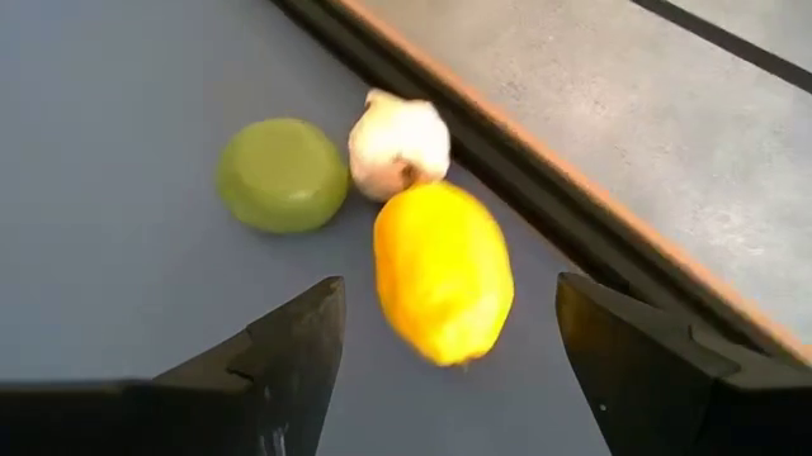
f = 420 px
fingers to the garlic bulb located at <399, 143> forward along the tool axis	7 centimetres
approach-axis distance from the fingertips to the lime located at <282, 176>	7 centimetres
Camera frame vertical offset sign from the gripper's centerline for the lime located at <282, 176>	up
claw alignment to the garlic bulb located at <399, 143>	left by 1 centimetre and up by 3 centimetres
